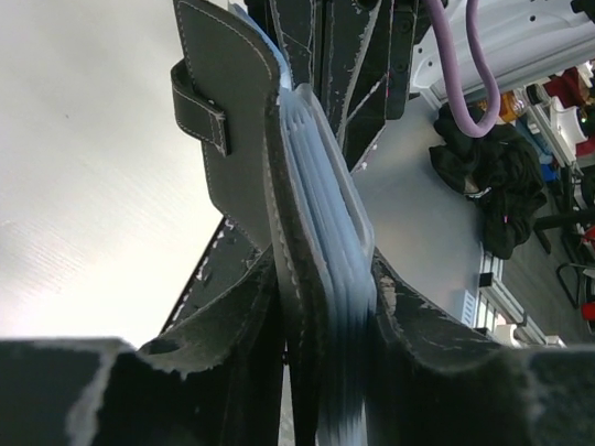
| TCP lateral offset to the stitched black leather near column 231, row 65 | Left by 0.026 metres. |
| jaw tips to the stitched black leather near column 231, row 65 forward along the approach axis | 0.034 metres. |
